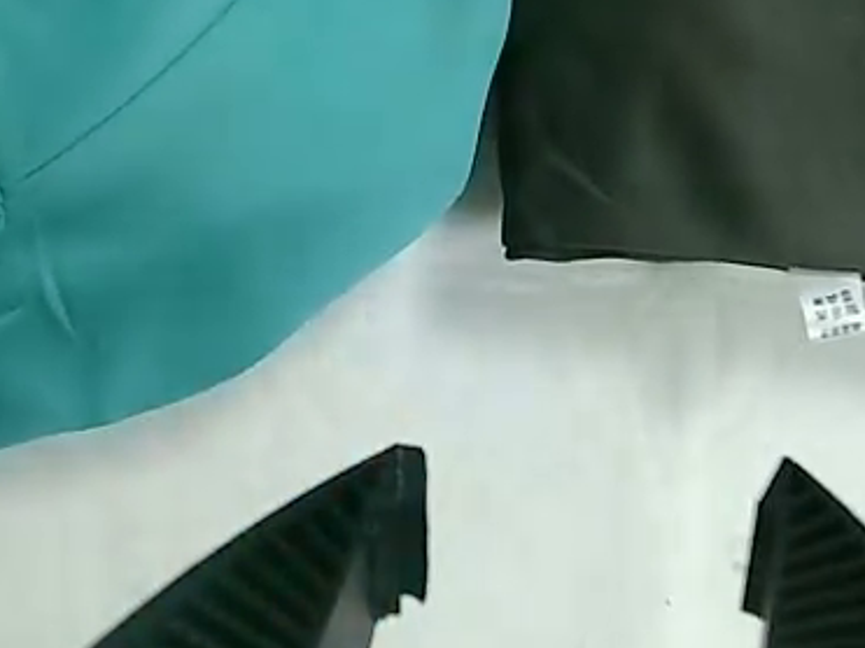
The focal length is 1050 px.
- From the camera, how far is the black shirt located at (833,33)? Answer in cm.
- Roughly 21.7 centimeters from the viewpoint.
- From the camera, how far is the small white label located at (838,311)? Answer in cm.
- Roughly 21.8 centimeters from the viewpoint.
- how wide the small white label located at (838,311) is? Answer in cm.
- My estimate is 1.3 centimeters.
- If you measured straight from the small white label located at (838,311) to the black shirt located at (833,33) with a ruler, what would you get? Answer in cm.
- Straight line: 5.7 centimeters.
